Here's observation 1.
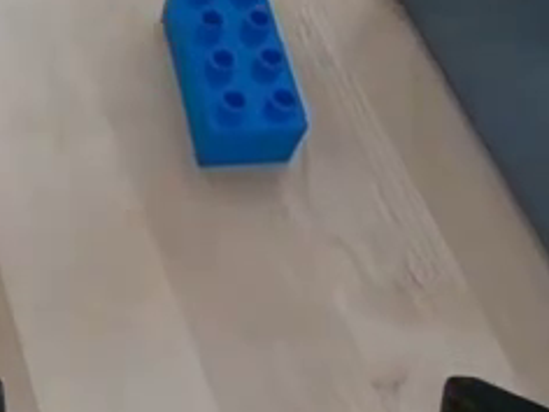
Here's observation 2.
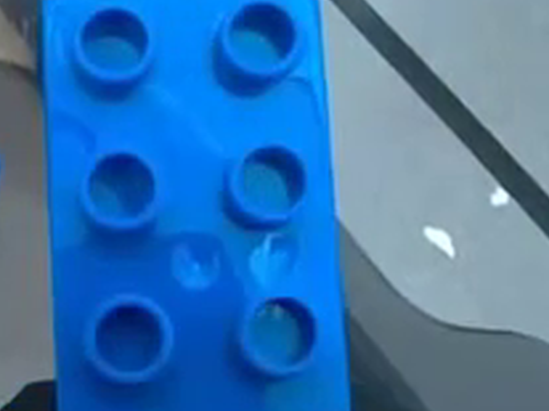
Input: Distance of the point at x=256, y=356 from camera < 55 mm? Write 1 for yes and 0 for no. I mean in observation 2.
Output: 0
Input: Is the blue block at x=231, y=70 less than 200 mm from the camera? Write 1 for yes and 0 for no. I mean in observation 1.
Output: 0
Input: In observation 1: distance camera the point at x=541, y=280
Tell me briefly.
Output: I'd estimate 261 mm.
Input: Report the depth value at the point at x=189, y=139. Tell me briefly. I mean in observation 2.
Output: The camera is 97 mm from the point at x=189, y=139.
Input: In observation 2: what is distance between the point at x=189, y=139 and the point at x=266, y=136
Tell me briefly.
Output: Roughly 8 mm.
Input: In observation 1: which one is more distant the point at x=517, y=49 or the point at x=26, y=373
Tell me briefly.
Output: That's the point at x=517, y=49.
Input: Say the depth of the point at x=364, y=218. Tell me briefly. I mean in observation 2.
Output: 1433 mm from the camera.
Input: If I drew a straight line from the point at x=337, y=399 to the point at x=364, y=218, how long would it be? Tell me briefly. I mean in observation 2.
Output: I'd say 1345 mm.
